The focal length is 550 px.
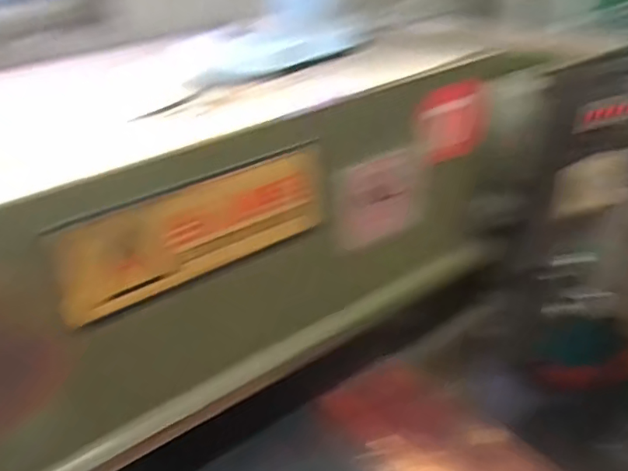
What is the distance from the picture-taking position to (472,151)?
2.429 feet

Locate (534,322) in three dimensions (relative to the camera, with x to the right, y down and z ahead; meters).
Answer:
(0.385, 0.153, 0.994)

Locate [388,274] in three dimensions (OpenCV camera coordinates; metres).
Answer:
(0.096, 0.051, 0.727)

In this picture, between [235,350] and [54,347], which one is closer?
[54,347]

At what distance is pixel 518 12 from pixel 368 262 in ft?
7.396

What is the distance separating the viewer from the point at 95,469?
0.546m

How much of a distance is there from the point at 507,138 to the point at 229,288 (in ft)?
1.402

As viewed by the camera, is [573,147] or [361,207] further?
[573,147]

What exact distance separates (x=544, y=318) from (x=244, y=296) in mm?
626

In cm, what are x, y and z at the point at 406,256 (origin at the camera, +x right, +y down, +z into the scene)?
(12.2, 2.8, 73.7)

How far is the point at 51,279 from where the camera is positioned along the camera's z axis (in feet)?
1.535

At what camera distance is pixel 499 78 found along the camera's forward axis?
0.728 m

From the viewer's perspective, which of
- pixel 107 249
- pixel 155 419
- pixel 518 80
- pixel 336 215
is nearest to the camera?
pixel 107 249

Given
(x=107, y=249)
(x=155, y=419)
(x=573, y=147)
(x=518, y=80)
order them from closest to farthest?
(x=107, y=249)
(x=155, y=419)
(x=518, y=80)
(x=573, y=147)

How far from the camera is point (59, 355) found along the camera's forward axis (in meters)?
0.496

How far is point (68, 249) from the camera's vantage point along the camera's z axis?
46.7cm

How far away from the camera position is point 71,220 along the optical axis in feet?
1.507

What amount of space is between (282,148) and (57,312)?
26.6 centimetres

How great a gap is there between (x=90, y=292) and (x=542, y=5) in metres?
2.579

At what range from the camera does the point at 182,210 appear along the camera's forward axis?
513mm

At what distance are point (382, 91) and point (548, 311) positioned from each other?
579 millimetres

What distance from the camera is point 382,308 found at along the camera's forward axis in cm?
72.5
